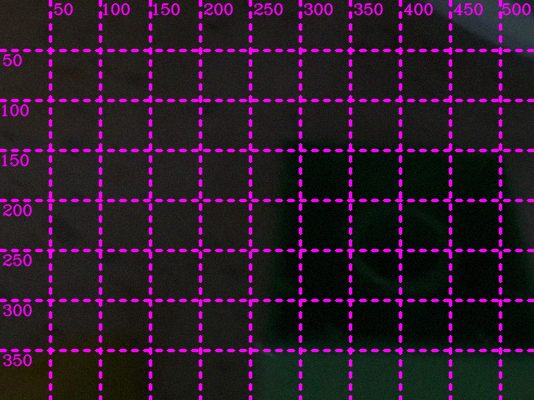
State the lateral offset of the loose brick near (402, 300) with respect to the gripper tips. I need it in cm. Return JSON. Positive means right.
{"right_cm": 0.6}
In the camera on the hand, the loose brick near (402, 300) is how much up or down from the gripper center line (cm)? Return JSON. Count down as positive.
{"down_cm": -2.0}
